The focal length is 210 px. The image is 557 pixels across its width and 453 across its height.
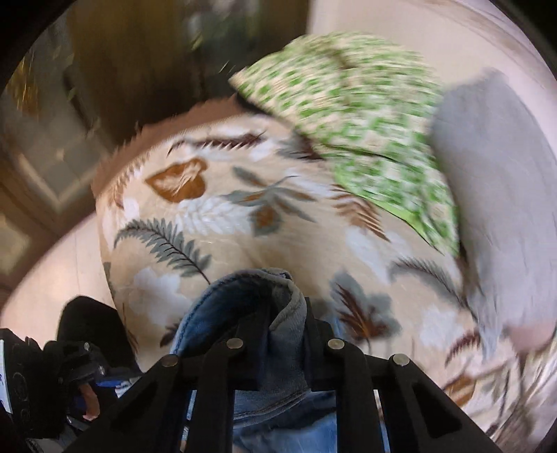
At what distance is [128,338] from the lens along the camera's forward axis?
0.25m

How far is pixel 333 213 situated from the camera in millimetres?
371

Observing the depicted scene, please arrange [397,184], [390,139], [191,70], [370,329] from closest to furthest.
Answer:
[370,329], [390,139], [397,184], [191,70]

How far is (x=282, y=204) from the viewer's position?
0.37 m

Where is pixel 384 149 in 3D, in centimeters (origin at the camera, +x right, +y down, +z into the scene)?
(19.8, -18.2, 34.6)

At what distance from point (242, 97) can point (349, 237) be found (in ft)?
1.45

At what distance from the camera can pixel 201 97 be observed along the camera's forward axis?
788mm

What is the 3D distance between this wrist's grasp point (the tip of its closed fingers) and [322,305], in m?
0.19

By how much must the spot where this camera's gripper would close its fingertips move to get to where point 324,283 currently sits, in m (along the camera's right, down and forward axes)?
(0.065, 0.022, 0.189)

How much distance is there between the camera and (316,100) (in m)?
0.38

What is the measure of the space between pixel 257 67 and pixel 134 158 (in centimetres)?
37.0

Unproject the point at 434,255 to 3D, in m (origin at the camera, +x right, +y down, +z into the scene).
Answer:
(0.319, 0.022, 0.361)

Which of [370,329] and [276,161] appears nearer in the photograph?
[370,329]

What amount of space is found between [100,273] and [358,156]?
1.790 feet

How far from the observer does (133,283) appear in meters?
0.28

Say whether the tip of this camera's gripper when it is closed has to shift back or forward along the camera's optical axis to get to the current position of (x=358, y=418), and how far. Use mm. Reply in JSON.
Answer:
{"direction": "back", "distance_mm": 87}

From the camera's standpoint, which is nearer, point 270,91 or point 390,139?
point 390,139

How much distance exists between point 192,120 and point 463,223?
66.1cm

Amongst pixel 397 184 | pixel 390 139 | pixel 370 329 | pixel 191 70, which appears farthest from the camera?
pixel 191 70

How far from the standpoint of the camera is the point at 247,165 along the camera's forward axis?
0.40 metres

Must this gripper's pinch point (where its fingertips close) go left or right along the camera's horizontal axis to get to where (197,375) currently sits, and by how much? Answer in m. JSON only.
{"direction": "left", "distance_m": 0.032}

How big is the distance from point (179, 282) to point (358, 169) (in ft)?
1.24

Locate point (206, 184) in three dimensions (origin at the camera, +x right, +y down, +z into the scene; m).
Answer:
(-0.136, -0.109, 0.364)

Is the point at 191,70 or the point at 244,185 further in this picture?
the point at 191,70

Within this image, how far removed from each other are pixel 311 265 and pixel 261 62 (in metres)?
0.50

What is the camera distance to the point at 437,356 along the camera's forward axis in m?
0.28

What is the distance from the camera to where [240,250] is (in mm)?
323
